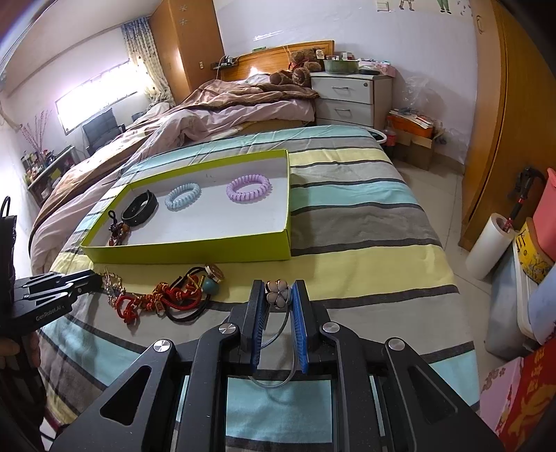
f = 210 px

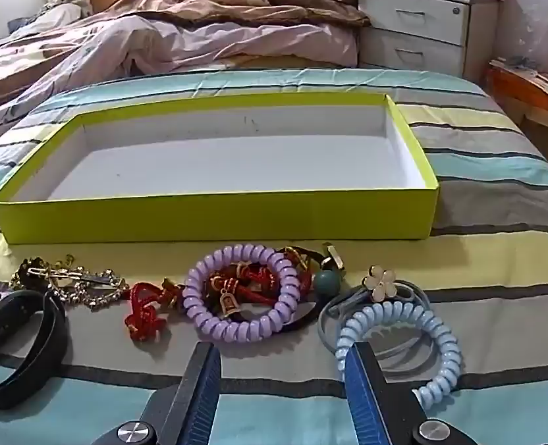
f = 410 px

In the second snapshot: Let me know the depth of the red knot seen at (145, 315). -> 0.173m.
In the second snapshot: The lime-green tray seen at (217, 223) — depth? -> 0.217m.
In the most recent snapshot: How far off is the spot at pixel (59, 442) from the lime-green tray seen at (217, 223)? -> 0.136m.
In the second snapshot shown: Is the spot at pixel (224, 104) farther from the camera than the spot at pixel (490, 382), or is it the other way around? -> The spot at pixel (224, 104).
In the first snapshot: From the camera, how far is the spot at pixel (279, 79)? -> 1.149m.
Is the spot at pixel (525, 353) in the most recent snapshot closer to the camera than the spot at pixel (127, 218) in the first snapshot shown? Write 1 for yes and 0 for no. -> 1
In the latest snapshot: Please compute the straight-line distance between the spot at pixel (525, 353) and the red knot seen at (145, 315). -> 0.175m.
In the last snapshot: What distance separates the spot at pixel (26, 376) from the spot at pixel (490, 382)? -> 0.202m.
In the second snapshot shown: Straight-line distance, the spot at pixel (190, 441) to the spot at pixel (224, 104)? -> 0.295m.
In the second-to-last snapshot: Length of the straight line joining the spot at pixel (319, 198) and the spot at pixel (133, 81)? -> 3.168m.
